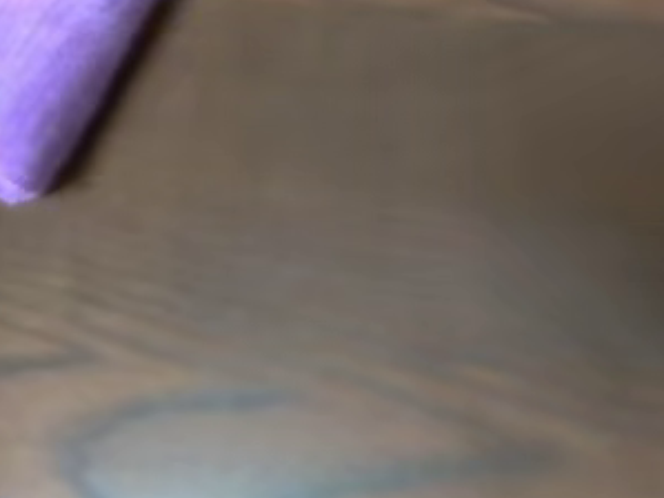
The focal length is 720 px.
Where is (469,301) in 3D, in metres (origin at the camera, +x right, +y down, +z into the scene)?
(0.055, 0.021, 0.288)

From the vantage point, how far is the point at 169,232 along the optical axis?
322mm

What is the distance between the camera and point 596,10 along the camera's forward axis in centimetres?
31.3

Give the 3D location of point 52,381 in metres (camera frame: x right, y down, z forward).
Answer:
(-0.123, 0.058, 0.313)

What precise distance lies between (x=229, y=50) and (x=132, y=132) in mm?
60

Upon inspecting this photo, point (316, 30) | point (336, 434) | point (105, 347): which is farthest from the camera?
point (316, 30)

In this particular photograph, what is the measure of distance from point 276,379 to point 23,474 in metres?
0.118

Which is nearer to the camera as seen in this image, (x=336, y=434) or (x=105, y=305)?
(x=336, y=434)

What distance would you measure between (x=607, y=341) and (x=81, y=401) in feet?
0.717

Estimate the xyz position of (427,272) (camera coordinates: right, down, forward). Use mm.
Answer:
(39, 10, 295)

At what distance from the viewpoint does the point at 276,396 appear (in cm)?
29.2

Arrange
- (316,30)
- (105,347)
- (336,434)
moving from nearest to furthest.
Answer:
(336,434), (105,347), (316,30)

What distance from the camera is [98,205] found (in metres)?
0.333

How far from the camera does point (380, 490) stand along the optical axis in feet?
0.899

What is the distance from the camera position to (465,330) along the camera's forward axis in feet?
0.936

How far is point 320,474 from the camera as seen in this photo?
0.919 feet

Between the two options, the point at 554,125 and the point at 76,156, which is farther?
the point at 76,156

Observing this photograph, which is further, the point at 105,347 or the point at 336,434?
the point at 105,347

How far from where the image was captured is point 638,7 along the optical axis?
0.310m

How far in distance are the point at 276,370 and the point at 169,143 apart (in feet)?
0.386

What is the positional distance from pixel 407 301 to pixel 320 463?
73mm

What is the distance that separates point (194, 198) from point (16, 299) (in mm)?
94

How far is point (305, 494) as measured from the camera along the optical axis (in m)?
0.279
